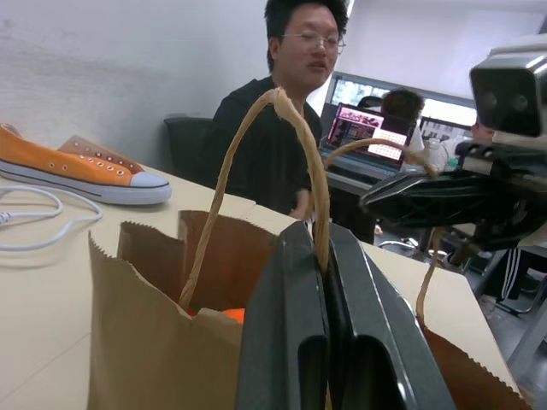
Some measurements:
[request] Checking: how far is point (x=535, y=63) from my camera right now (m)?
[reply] 0.176m
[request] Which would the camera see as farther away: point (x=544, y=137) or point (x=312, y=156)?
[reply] point (x=544, y=137)
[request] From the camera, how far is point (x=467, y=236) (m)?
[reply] 0.206m
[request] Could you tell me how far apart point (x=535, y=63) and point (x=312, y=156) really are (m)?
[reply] 0.173m
